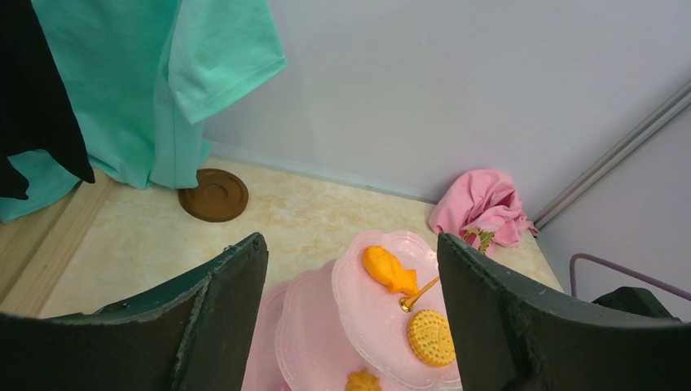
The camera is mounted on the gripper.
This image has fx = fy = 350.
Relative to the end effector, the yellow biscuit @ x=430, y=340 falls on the right.
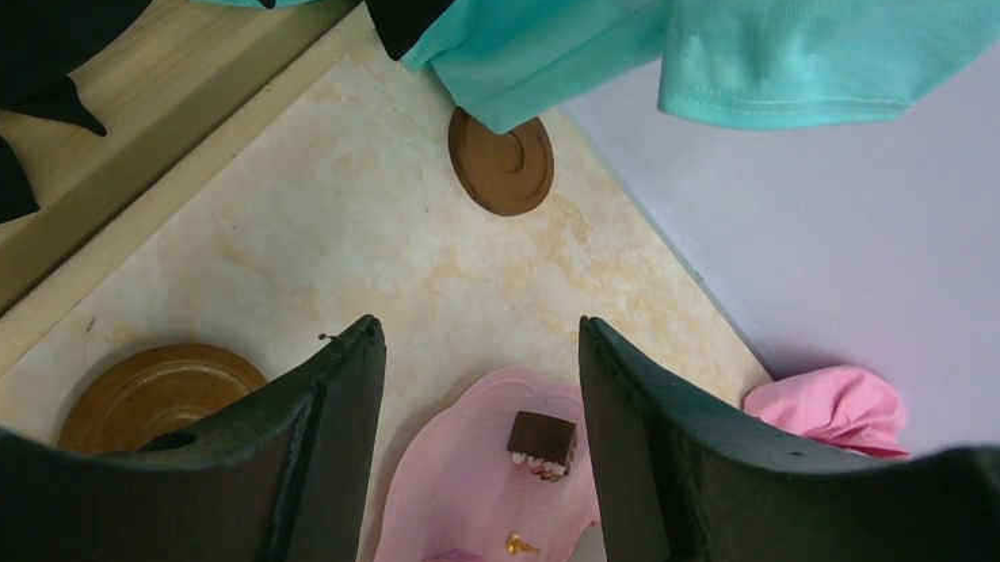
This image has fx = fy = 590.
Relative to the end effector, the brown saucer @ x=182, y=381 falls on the left.
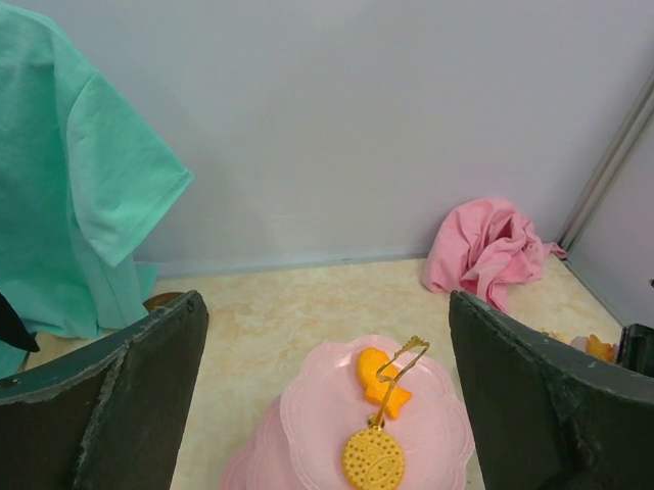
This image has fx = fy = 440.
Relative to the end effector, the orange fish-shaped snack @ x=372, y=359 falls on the right.
